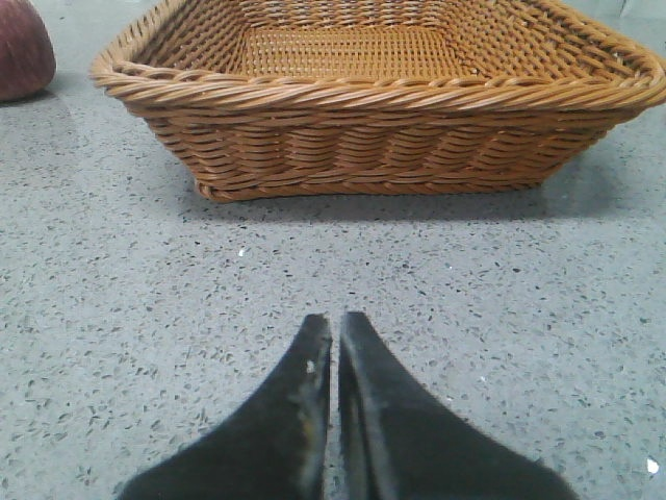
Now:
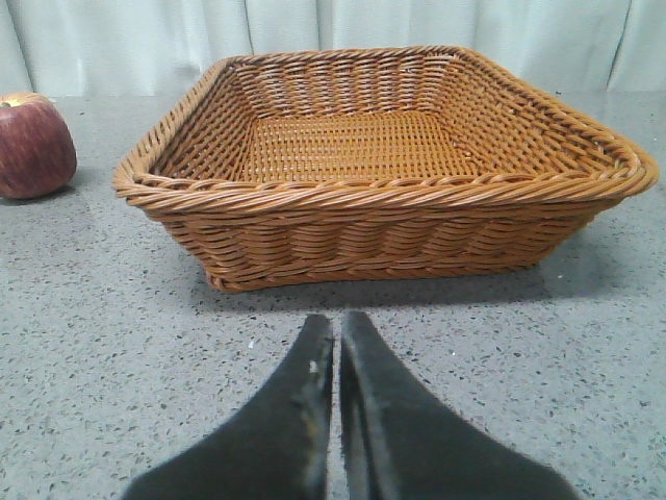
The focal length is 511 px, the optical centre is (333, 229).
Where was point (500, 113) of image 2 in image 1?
[511, 26]
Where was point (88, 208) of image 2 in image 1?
[69, 113]
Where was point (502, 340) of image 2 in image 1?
[501, 255]
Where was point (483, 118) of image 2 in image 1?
[493, 32]
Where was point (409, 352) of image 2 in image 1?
[405, 265]
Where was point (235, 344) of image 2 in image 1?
[224, 252]
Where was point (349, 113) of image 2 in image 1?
[348, 25]
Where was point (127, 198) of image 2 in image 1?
[106, 88]
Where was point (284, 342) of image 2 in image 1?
[276, 251]
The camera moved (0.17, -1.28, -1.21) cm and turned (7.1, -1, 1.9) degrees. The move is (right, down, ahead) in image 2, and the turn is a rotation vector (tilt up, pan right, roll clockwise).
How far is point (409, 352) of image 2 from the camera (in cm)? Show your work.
Same point in image 1: (405, 265)
Lens distortion: small
With the camera's turn undone = (405, 265) rotated by (-7.1, 1, -1.9) degrees = (418, 327)
Parallax in y = 327 - 352 = -25 px
Pixels from centre = 327 - 229 = 98 px
Depth = (focal length · move down - pixels from centre · move ahead) / parallax = (511 · (-1.28) - 98 · (-1.21)) / (-25) = (-654.08 - (-118.58)) / (-25) = -535.5 / (-25) = 21.4 cm
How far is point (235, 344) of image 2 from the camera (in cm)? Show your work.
Same point in image 1: (224, 252)
Lens distortion: small
With the camera's turn undone = (224, 252) rotated by (-7.1, 1, -1.9) degrees = (234, 319)
Parallax in y = 319 - 344 = -25 px
Pixels from centre = 319 - 229 = 90 px
Depth = (focal length · move down - pixels from centre · move ahead) / parallax = (511 · (-1.28) - 90 · (-1.21)) / (-25) = (-654.08 - (-108.9)) / (-25) = -545.18 / (-25) = 21.8 cm
